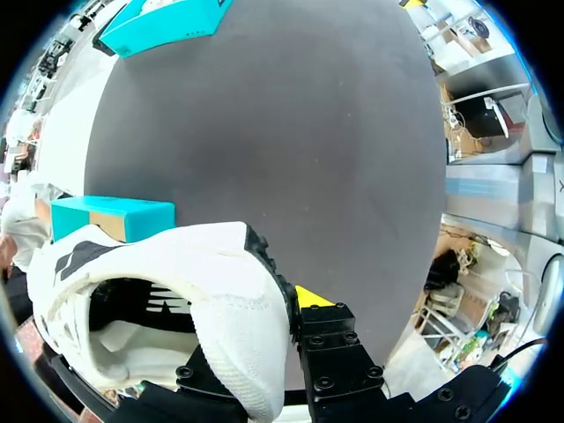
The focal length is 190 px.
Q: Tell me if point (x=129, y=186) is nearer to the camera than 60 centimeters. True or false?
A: true
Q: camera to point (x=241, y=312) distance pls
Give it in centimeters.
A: roughly 6.1 centimeters
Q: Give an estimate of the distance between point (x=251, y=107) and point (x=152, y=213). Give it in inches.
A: roughly 9.8 inches
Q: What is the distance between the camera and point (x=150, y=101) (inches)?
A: roughly 10.8 inches
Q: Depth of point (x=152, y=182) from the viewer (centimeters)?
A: roughly 30.3 centimeters
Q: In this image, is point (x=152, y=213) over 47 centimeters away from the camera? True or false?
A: false
